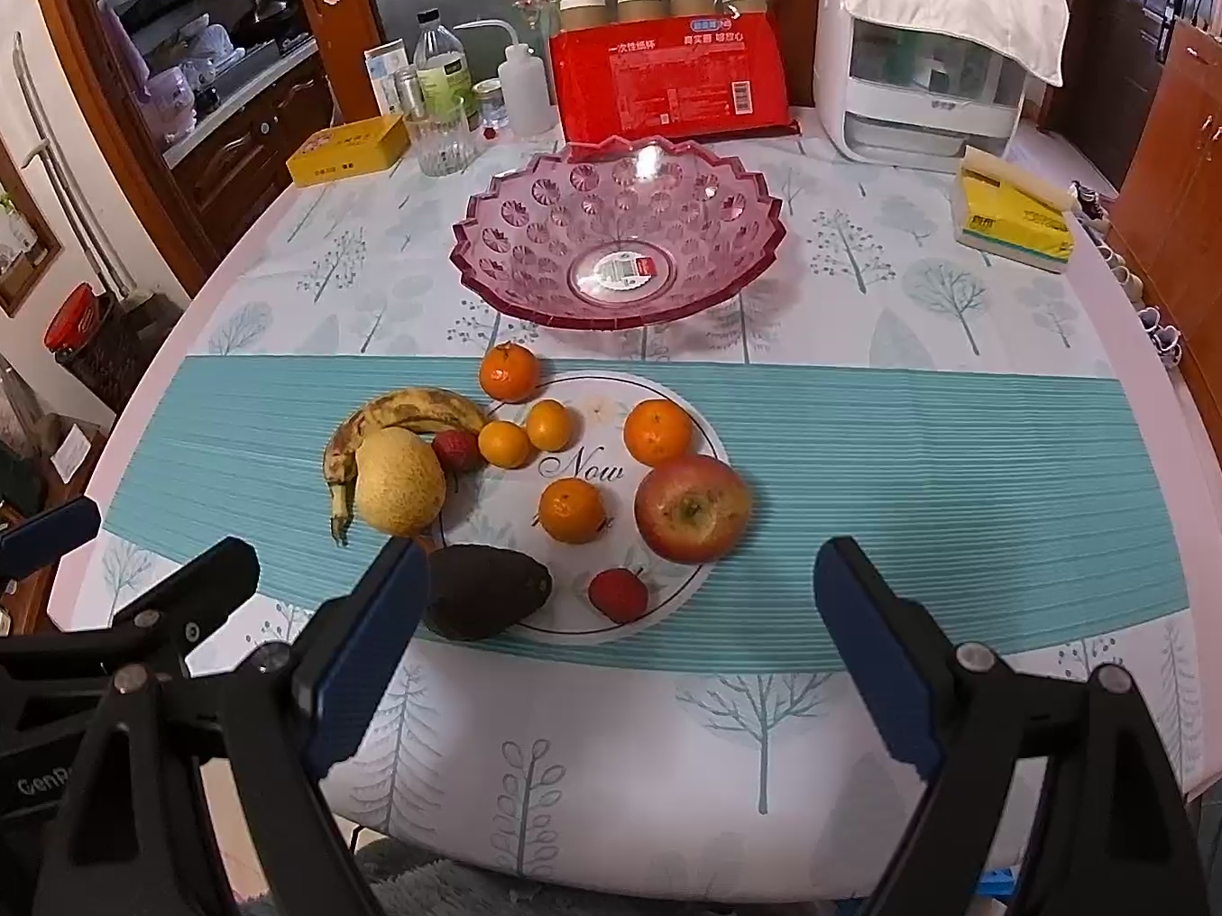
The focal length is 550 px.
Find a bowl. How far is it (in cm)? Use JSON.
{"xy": [620, 230], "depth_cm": 53.0}
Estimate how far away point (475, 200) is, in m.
0.471
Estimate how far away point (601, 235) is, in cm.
52.8
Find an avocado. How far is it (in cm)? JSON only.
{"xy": [485, 590], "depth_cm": 28.1}
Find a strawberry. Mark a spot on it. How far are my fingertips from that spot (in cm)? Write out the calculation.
Where the fingertips would meet: pixel (626, 542), depth: about 12.9 cm
Strawberry: pixel (616, 592), depth: about 29.3 cm
Ahead = object depth - fingertip depth = 29.3 - 12.9 = 16.4 cm
Right of the fingertips: about -0.4 cm
Down from the fingertips: about 7.6 cm
Total distance = sqrt(ahead^2 + right^2 + down^2) = sqrt(16.4^2 + (-0.4)^2 + 7.6^2) = 18.1 cm
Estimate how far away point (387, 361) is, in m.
0.457
